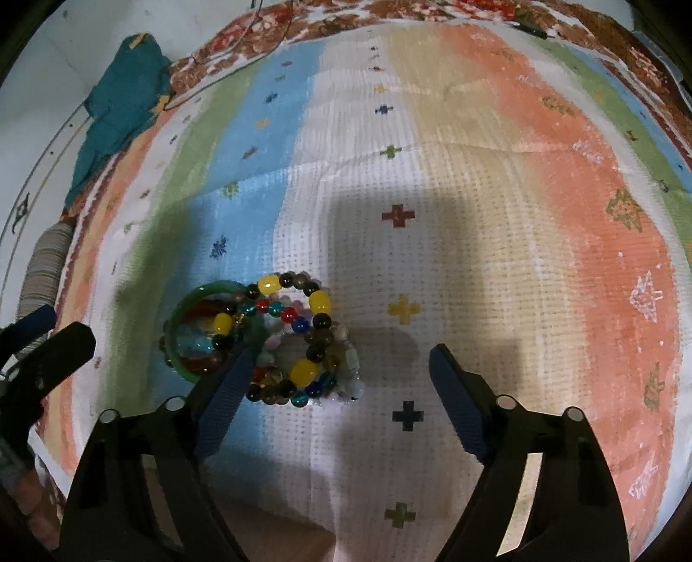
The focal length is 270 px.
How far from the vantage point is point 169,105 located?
0.439m

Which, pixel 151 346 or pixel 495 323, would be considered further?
pixel 151 346

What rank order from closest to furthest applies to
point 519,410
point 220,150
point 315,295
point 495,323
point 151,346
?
1. point 519,410
2. point 495,323
3. point 315,295
4. point 151,346
5. point 220,150

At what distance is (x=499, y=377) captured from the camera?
112 millimetres

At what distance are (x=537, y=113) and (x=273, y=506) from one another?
0.371 m

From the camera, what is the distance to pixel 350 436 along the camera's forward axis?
121mm

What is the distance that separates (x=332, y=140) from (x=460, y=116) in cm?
11.2

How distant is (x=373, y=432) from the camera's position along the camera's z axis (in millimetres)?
119

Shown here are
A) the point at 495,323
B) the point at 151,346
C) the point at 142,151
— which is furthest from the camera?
the point at 142,151

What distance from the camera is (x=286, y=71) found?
301mm

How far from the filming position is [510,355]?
11.4 centimetres

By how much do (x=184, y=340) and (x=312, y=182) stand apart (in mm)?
153

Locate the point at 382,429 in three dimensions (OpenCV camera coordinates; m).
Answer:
(0.019, 0.074, 0.119)

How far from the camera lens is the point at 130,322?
194mm

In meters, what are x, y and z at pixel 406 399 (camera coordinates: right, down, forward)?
(0.030, 0.058, 0.121)

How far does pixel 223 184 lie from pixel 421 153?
180 mm

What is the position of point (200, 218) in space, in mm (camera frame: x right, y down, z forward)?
(-135, -59, 215)

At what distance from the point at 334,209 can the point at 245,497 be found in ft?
0.659

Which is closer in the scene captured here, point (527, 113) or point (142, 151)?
point (527, 113)

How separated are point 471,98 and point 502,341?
0.716ft

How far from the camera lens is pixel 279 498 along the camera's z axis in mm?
116

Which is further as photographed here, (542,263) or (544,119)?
(544,119)

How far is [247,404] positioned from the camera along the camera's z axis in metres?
0.143
